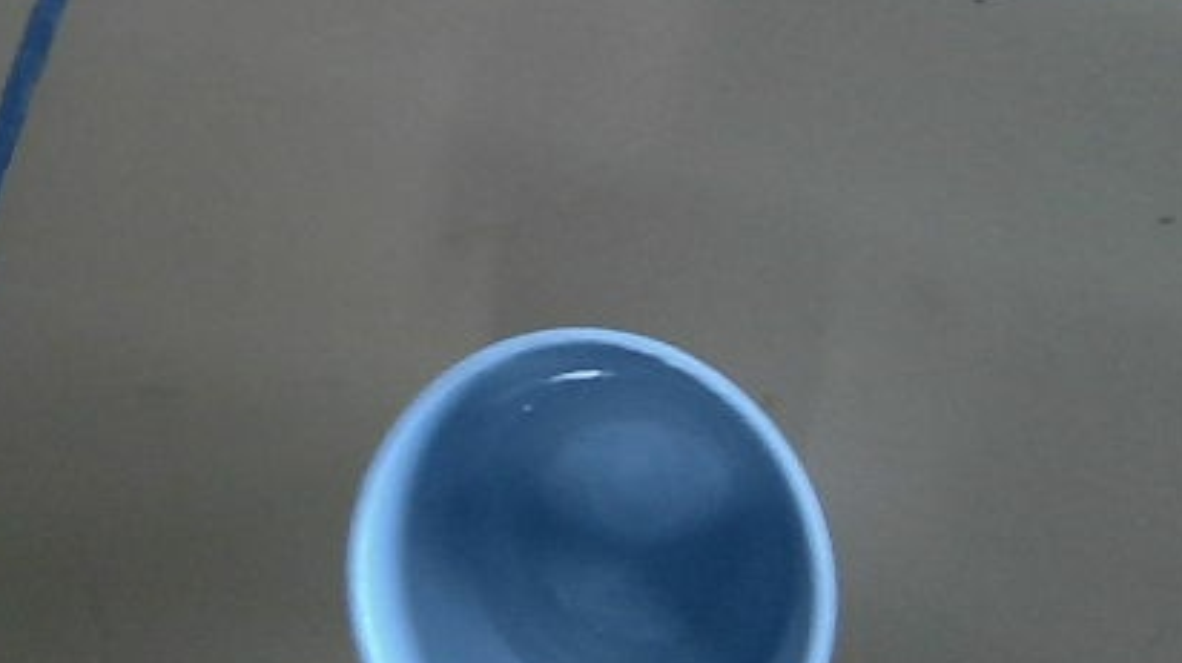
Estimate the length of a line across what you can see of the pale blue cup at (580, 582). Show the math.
Real span ≈ 7.7 cm
Edges: (348, 582), (833, 582)
Span in the image = 833 - 348 = 485 px
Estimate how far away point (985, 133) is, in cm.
31.1
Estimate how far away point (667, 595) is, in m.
0.295
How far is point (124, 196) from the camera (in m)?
0.356
